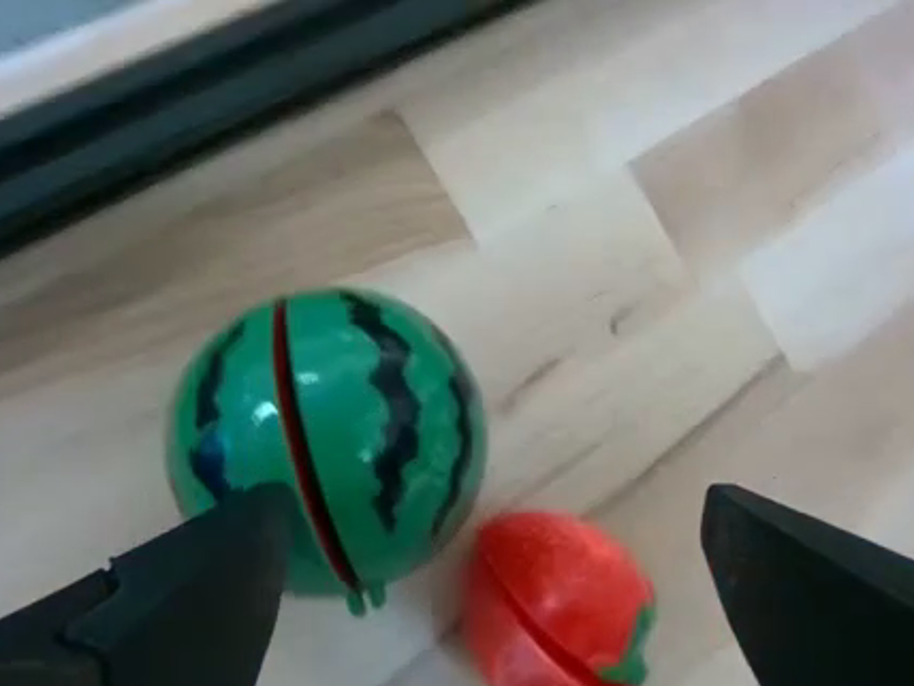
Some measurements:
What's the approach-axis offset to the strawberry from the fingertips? 0.025 m
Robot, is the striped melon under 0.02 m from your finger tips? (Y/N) N
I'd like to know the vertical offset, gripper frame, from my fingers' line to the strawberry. down by 0.039 m
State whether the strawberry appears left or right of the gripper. right
